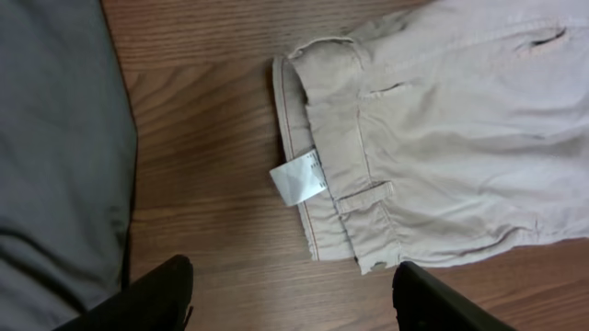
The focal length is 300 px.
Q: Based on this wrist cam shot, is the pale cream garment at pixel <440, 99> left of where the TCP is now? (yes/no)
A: no
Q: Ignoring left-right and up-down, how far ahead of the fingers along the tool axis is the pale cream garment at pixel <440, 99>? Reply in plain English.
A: To be level with the pale cream garment at pixel <440, 99>, the gripper must still advance 208 millimetres.
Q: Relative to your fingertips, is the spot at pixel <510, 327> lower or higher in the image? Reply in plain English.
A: The spot at pixel <510, 327> is lower in the image.
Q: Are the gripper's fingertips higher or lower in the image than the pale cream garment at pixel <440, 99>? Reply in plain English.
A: In the image, the gripper's fingertips appear lower than the pale cream garment at pixel <440, 99>.
